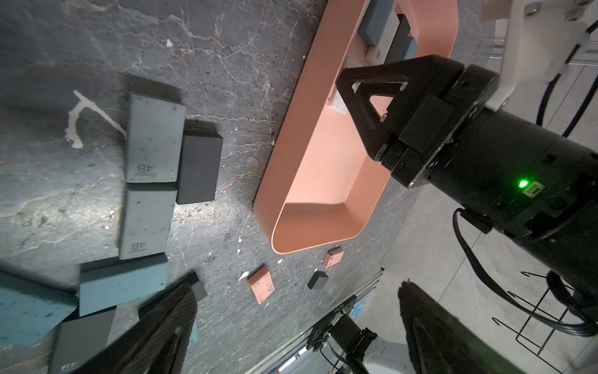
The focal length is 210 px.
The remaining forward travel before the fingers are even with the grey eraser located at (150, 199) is 4 centimeters.
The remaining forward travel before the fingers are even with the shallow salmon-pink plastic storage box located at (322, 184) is 16 centimeters.
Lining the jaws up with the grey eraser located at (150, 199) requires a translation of 9 centimeters left and 2 centimeters up.
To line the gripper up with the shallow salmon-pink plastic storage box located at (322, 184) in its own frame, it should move 3 centimeters right and 3 centimeters down.
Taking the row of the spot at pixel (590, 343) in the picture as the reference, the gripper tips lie above it.
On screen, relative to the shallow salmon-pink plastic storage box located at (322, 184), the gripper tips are lower.
